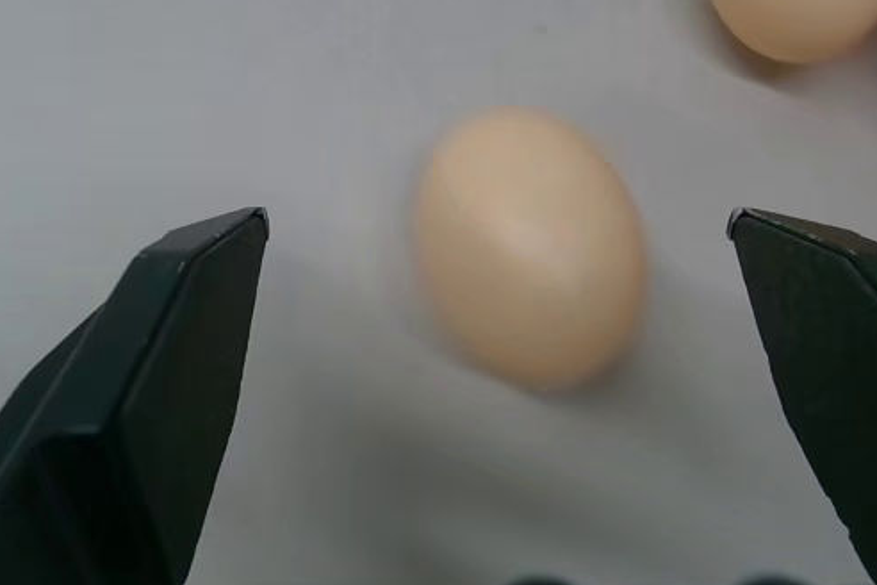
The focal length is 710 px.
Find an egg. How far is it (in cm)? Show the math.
Location: (526, 222)
Endpoints: (467, 122), (594, 376)
Size in the image = √((594 - 467)² + (376 - 122)²) = 284 px
True size ≈ 4.7 cm
Distance from the camera = focal length × true size / size in the image = 710 × 4.7 / 284 = 11.8 cm
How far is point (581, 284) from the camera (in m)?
0.11
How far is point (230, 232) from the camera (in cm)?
8.6
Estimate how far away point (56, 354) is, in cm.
6.6
